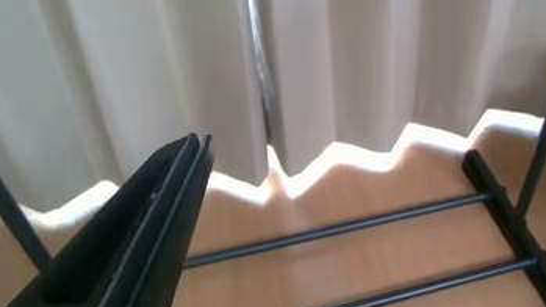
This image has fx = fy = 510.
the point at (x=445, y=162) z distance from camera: 42.9 in
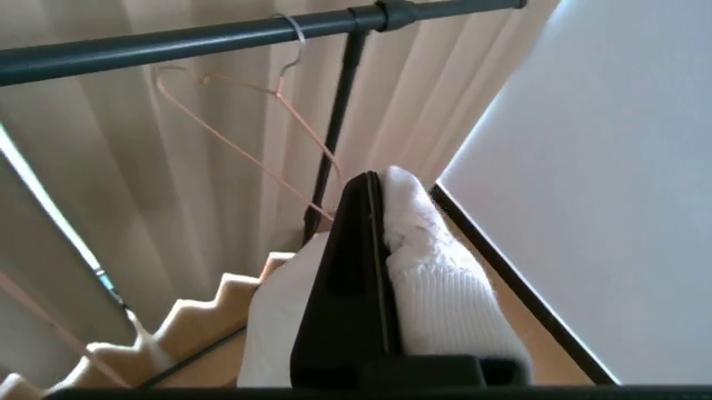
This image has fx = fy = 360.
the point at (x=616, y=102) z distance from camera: 44.7 in
